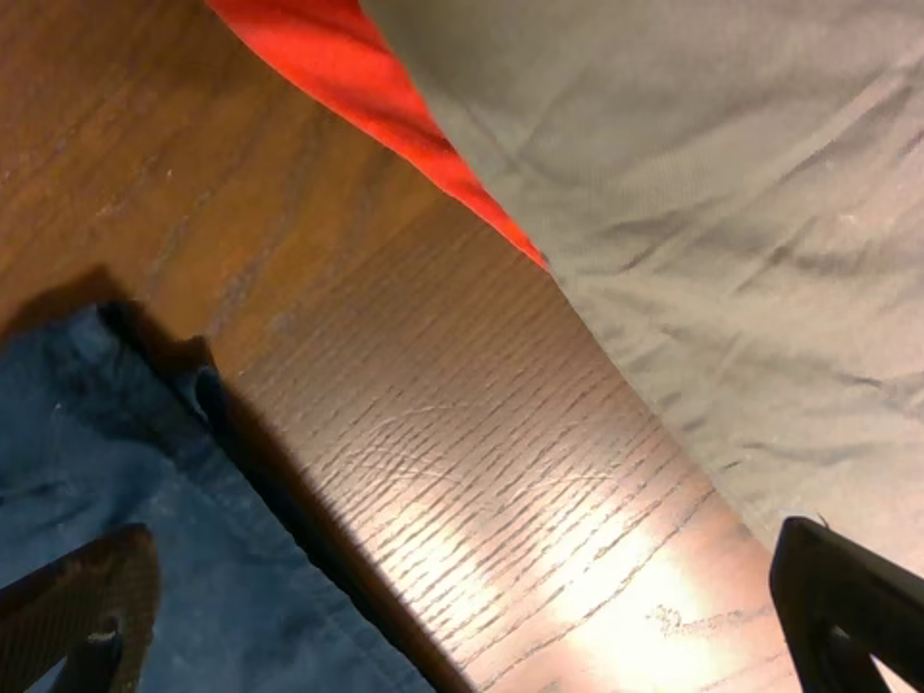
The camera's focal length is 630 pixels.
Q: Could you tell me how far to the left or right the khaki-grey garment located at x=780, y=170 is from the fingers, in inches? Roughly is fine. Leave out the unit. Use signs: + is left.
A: -4
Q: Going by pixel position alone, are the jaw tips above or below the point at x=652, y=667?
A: above
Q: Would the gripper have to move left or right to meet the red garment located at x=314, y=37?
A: left
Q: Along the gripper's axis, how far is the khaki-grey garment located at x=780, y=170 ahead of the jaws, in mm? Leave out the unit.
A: 127
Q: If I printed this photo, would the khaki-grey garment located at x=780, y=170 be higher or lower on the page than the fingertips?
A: higher
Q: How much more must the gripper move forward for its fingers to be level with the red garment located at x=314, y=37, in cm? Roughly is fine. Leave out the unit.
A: 13
